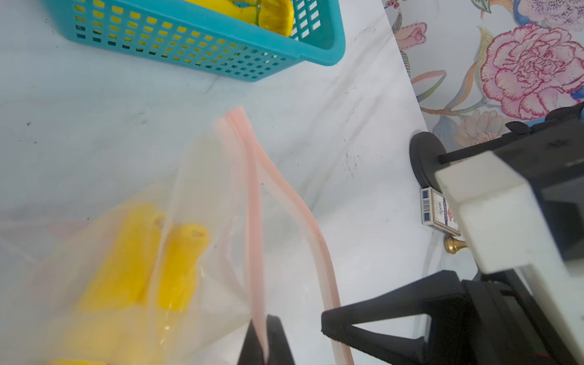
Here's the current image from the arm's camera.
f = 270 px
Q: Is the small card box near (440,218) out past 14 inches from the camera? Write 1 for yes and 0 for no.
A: 1
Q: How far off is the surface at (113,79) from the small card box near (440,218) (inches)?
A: 19.8
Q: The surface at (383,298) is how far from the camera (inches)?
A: 6.1
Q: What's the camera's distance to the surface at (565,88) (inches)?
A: 19.3
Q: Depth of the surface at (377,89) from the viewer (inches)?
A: 19.1
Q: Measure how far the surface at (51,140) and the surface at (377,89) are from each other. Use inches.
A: 18.0
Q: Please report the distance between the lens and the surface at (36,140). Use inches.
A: 7.0
